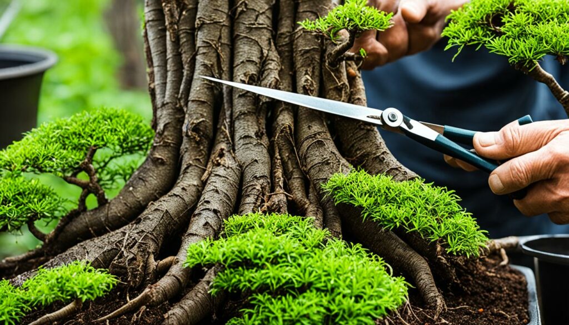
Let me check the distance from the exposed root near column 395, row 254 to the spot at column 208, row 226. Report lengths in mm.
=> Roughly 139 mm in a straight line.
Has the metal blade near column 311, row 101 got more than 1500 mm of space between it and the camera?
=> No
Is the pruning shears less than 800 mm away from where the picture was taken?
=> Yes
I'm wondering how far the pruning shears near column 393, row 124 is from the teal shear handle near column 470, row 134. Report lengths in mm.
=> Approximately 63 mm.
